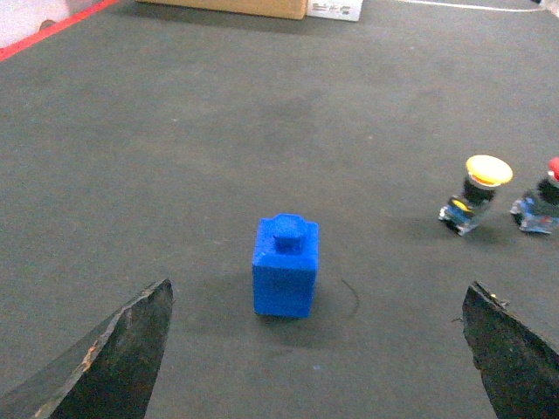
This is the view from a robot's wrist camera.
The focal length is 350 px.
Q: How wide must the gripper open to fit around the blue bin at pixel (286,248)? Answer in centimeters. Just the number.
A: 4.6
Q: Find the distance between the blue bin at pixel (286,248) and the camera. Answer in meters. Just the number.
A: 0.251
